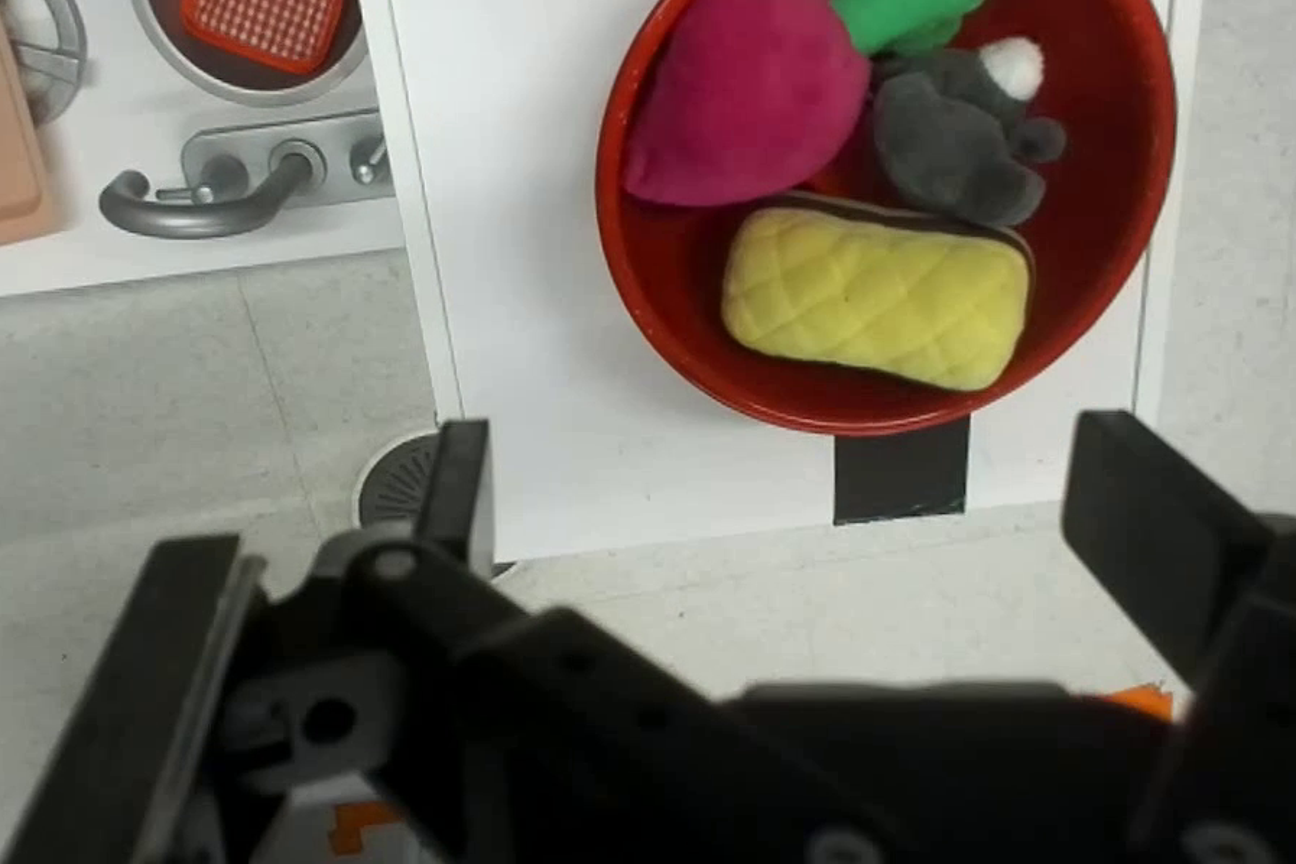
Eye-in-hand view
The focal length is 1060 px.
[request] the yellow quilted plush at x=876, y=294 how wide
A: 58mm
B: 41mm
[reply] B
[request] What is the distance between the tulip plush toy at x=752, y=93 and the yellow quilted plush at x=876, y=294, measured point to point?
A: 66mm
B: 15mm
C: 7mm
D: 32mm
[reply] A
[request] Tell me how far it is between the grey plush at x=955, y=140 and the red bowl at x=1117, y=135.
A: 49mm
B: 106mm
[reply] A
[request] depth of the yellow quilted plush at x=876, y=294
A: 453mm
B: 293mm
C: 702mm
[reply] B
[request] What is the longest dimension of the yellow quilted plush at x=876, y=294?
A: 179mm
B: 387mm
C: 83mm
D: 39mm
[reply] C
